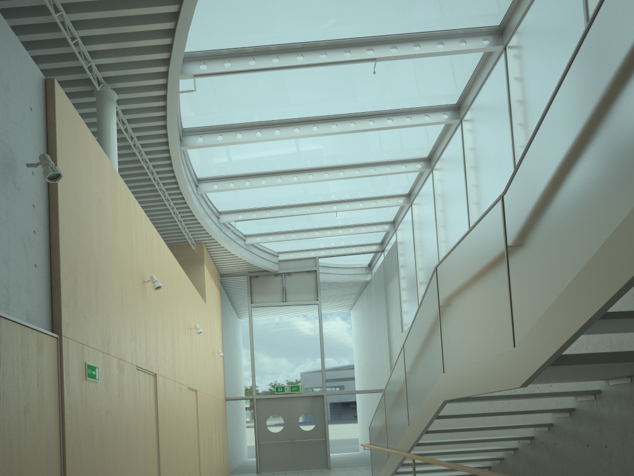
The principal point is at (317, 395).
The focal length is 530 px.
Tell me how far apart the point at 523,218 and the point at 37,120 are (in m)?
3.61

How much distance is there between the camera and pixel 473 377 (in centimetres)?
403

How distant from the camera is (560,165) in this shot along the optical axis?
2.68m

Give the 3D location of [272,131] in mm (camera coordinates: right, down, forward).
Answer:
(-705, -4140, 8260)

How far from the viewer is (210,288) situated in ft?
42.0

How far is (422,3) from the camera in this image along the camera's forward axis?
610 cm

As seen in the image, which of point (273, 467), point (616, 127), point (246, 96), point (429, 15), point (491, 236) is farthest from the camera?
point (273, 467)

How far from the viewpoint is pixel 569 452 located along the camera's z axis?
5645 millimetres

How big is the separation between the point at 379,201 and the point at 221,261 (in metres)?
4.39

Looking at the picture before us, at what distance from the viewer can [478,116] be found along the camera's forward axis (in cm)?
774

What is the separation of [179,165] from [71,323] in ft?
15.9

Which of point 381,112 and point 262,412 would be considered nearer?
point 381,112

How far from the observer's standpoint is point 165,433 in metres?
7.25

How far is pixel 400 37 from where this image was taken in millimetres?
6604

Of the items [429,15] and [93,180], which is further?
[429,15]

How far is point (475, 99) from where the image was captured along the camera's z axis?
782 centimetres

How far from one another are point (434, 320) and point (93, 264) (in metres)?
3.22

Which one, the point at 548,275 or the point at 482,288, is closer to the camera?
the point at 548,275

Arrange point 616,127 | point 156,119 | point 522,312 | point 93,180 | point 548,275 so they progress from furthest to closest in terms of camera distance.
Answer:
point 156,119, point 93,180, point 522,312, point 548,275, point 616,127

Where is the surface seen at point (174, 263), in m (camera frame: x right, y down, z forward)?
(-2.31, -2.14, 8.52)

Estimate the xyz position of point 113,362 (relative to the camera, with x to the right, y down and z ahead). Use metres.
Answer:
(-2.03, -0.33, 5.24)

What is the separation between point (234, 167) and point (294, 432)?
744cm

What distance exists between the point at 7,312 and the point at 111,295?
1.94 m
